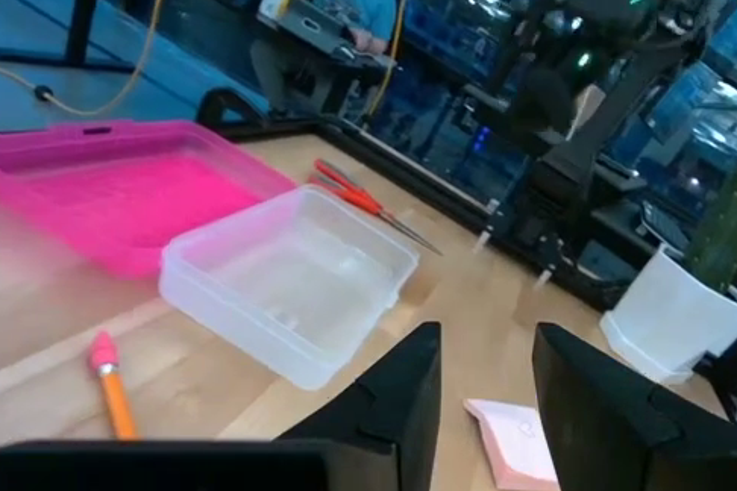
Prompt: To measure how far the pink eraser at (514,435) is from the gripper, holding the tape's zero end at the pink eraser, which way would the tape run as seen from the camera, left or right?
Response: Left

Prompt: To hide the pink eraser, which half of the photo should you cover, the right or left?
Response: Right

